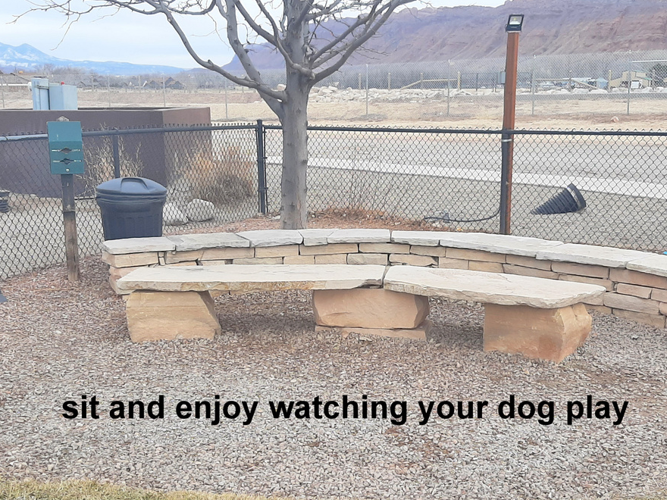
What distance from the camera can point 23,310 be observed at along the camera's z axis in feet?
19.5

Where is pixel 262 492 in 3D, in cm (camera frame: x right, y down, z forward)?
(-30, 103, 317)

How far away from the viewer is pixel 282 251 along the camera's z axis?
6.14 meters

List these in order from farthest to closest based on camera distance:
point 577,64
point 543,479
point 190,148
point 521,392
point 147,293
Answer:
point 577,64
point 190,148
point 147,293
point 521,392
point 543,479

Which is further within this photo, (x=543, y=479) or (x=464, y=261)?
(x=464, y=261)

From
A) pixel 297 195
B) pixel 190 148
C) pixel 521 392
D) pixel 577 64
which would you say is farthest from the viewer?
pixel 577 64

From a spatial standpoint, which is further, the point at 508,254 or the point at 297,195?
the point at 297,195

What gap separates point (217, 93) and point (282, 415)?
56.7 meters

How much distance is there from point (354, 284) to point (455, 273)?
770 millimetres

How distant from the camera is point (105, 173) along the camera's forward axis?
1136 cm

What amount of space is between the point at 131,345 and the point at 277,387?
126cm

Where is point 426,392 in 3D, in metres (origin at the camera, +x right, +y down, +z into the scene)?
(0.53, 0.81, 4.20)

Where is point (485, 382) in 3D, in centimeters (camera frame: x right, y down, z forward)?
(89, 78, 433)

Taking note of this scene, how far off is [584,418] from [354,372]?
1349 mm

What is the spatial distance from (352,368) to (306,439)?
3.10 ft

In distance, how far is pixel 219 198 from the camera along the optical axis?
1084cm

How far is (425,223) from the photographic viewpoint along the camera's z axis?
889cm

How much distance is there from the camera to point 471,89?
47.9 meters

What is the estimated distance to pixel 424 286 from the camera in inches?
185

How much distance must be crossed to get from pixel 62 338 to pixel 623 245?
17.7ft

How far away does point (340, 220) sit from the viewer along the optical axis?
9.23 m

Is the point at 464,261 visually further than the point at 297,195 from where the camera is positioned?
No

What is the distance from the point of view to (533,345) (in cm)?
462
